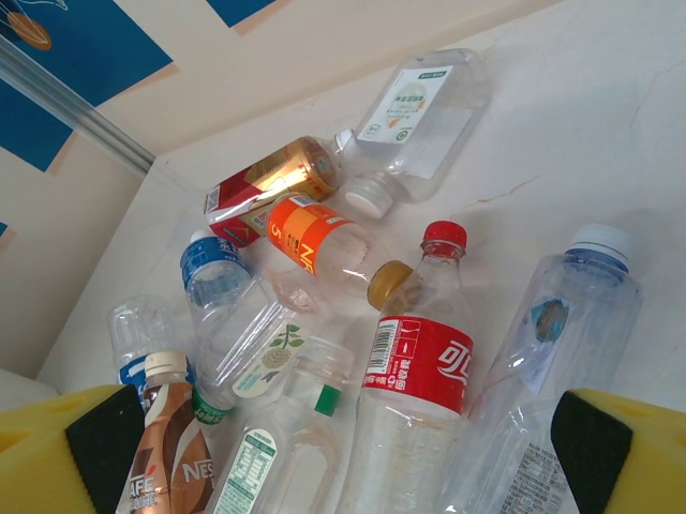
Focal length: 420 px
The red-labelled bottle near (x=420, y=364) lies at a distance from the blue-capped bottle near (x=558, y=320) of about 8 centimeters.
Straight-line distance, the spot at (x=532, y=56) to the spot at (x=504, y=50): 3 centimeters.
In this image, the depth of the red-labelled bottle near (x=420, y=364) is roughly 24 centimeters.
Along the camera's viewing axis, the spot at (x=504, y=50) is 41 centimeters out.
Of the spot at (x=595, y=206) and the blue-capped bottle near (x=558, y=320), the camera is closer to the blue-capped bottle near (x=558, y=320).
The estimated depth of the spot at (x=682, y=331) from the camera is 23 centimeters.
